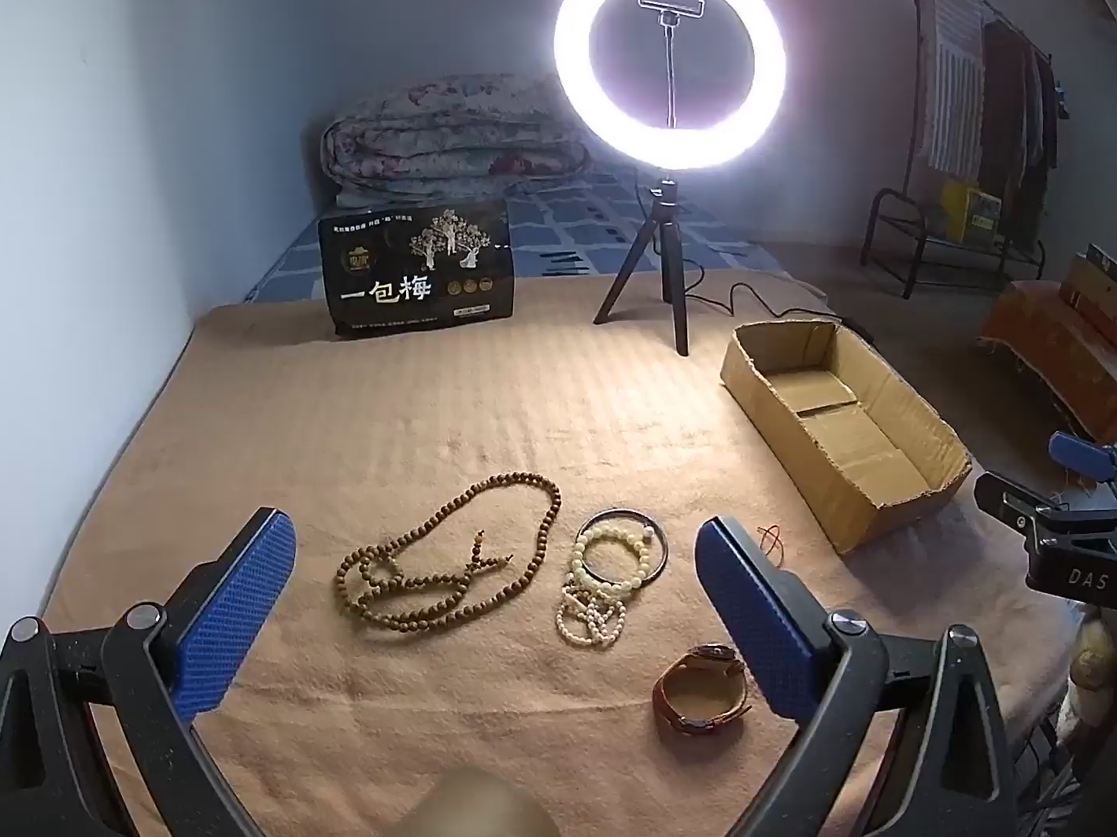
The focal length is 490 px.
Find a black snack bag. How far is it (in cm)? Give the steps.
Position in the image: (398, 270)
Endpoints: (324, 277), (511, 256)
Apparent size = √((511 − 324)² + (277 − 256)²) = 188 px
Physical size ≈ 23.5 cm
Depth = focal length × physical size ÷ apparent size = 490 × 23.5 ÷ 188 = 61.2 cm
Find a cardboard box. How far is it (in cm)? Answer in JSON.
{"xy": [866, 451], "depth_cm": 37.4}
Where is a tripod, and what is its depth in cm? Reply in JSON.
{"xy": [660, 220], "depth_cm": 52.4}
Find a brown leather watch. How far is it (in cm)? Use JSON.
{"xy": [704, 692], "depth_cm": 23.3}
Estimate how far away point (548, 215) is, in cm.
105.8
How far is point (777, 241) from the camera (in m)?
1.817
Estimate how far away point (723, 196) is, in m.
1.726
